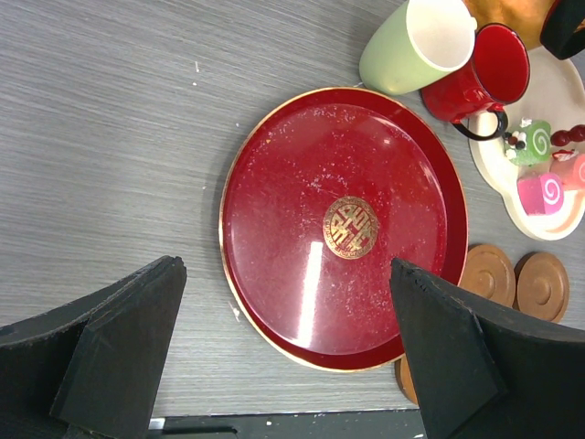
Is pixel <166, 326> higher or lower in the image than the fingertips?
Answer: lower
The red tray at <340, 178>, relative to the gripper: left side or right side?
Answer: right
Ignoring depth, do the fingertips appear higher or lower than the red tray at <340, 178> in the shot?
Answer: lower
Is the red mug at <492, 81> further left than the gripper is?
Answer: no
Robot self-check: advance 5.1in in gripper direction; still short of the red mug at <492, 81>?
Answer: yes
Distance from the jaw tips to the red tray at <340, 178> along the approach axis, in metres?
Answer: 0.210m
